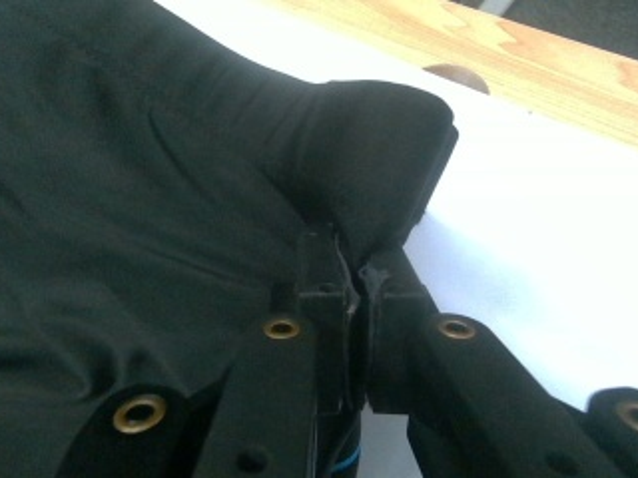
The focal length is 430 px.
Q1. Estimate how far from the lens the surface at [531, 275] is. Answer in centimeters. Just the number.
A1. 18.6

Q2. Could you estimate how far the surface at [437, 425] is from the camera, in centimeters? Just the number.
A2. 6.4

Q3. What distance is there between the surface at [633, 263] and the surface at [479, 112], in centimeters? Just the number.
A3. 10.2

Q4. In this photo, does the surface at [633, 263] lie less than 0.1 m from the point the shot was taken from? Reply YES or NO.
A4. NO

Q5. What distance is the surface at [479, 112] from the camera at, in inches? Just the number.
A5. 9.2

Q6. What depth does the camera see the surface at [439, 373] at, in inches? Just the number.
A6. 2.5

